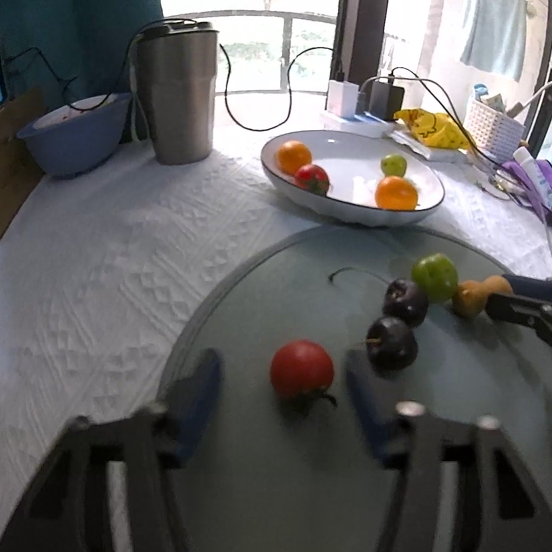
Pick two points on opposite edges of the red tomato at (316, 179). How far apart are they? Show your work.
Real span ≈ 2.8 cm
Opposite edges: (296, 171), (330, 185)
Span in the image = sqrt((330 - 296)^2 + (185 - 171)^2) = 37 px
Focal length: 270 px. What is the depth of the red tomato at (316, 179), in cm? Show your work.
Distance = focal length * real span / span in the image = 270 * 2.8 / 37 = 20.4 cm
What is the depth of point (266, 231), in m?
0.199
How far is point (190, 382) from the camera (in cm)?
8.9
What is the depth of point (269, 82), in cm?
147.7
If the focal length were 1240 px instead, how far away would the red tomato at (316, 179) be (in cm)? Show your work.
Distance = focal length * real span / span in the image = 1240 * 2.8 / 37 = 93.8 cm
